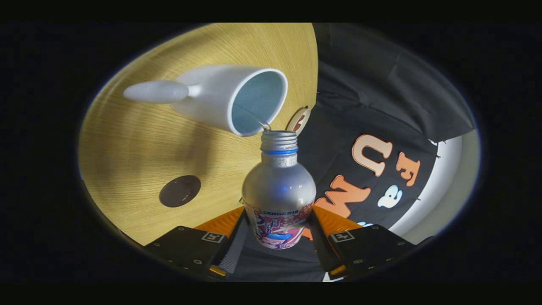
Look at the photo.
Checking: how far is the dark round coaster at [180, 191] from my camera right now?
A. 12.4 cm
B. 56.4 cm
C. 34.1 cm
D. 20.6 cm
D.
Could you check if the bottle at [279, 186] is closer to the camera than 6 cm?
A. No
B. Yes
A.
Order pixel [250, 62] and pixel [164, 128] by distance to the camera: which is closest?
A. pixel [164, 128]
B. pixel [250, 62]
A.
Less than 200 cm from the camera: is that where pixel [344, 106] is?
A. Yes
B. No
A.
Compute the depth of pixel [225, 137] in camera coordinates.
A. 26.6 cm
B. 16.6 cm
C. 42.7 cm
D. 68.4 cm
A.
depth check: pixel [176, 126] vs pixel [319, 154], which is farther
A. pixel [176, 126]
B. pixel [319, 154]
B.
